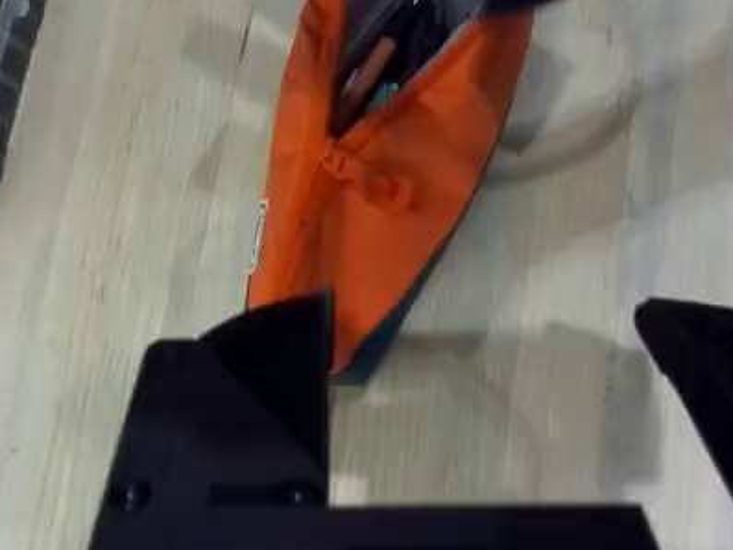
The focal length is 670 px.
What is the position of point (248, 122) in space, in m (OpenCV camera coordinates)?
(-0.071, -0.091, 0.399)

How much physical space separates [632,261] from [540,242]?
0.049 meters

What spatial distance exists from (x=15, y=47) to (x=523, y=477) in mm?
389

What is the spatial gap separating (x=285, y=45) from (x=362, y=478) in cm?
25.7

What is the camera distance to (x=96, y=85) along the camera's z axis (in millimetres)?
413

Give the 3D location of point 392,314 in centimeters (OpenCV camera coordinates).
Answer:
(1.4, 2.2, 37.1)

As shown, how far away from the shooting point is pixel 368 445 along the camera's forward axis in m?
0.362

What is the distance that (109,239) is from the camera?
395 millimetres

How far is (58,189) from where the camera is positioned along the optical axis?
1.324 ft

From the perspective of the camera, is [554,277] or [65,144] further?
[65,144]

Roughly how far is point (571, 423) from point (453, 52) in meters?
0.197

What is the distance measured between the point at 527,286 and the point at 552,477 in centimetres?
10.0

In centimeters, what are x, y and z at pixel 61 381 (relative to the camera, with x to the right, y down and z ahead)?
(-17.7, 6.2, 38.3)

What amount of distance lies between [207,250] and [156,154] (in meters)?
0.069

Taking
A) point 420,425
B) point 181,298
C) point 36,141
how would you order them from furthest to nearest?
point 36,141 → point 181,298 → point 420,425

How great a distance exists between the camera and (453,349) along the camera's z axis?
367 mm

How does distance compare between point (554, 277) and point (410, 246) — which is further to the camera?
point (554, 277)

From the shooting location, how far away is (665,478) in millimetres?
347

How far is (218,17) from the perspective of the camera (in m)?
0.413

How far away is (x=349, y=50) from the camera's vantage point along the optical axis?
1.104 ft

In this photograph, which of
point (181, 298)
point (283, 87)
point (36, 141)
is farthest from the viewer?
point (36, 141)

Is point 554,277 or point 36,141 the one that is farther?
point 36,141

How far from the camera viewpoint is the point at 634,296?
36.4cm
